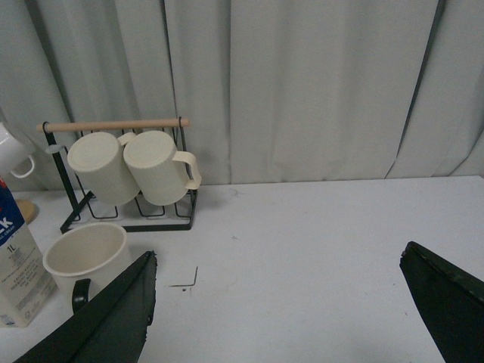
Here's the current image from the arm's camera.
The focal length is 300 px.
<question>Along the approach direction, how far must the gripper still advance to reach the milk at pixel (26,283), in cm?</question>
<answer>17.8cm ahead.</answer>
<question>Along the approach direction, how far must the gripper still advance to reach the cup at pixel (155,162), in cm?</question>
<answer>30.3cm ahead.</answer>
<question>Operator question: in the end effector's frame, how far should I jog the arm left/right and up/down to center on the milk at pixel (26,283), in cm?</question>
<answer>Shift 27.2cm left and 21.6cm down.</answer>
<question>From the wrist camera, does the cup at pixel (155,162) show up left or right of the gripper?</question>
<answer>Confirmed: left.</answer>
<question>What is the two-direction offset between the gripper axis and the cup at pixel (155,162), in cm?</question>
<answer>It's 13.0cm left and 11.4cm down in the gripper's frame.</answer>
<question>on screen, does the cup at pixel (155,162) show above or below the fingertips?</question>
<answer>The cup at pixel (155,162) appears above the fingertips in the image.</answer>
